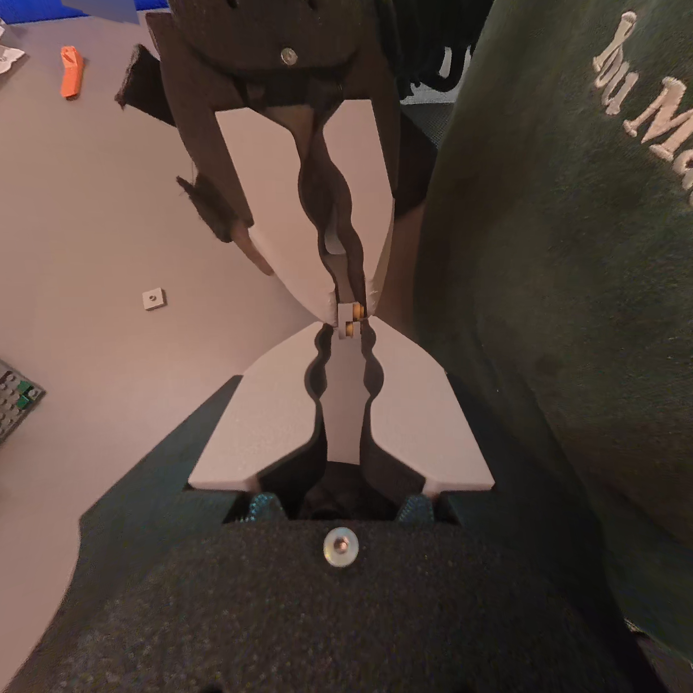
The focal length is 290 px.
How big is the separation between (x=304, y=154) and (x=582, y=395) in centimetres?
16.5

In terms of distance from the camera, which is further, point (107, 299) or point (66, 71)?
point (66, 71)

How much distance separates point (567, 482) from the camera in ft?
0.430

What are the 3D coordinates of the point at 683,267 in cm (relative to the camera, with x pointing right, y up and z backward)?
(9.8, 2.3, -8.5)

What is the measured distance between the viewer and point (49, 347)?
0.237 m

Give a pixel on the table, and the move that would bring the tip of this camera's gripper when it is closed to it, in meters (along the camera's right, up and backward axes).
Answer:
[94,225], offset (-0.236, 0.105, -0.129)

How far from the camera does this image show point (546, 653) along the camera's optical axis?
3.9 cm

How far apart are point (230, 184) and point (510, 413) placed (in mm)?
176

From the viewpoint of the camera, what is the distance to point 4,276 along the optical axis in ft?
0.846

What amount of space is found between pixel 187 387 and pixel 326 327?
15.6cm

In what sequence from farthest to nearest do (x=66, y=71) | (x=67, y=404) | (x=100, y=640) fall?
(x=66, y=71), (x=67, y=404), (x=100, y=640)

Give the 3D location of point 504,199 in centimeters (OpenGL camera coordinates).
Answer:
(8.4, 7.8, -15.4)

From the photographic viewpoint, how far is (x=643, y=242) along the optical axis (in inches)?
3.71

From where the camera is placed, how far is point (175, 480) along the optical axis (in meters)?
0.062

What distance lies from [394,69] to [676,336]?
289 millimetres

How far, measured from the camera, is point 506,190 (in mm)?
152

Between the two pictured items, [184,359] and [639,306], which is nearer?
[639,306]

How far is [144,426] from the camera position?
21.7 centimetres
